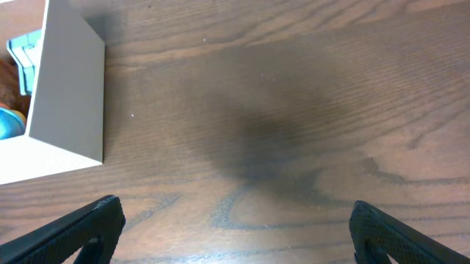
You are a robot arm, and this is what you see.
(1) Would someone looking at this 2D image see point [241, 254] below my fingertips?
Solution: yes
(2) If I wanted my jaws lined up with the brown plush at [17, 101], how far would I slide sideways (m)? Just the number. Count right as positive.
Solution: -0.251
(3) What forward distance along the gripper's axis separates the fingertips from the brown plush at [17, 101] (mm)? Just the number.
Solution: 190
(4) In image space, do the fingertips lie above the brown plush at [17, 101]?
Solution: no
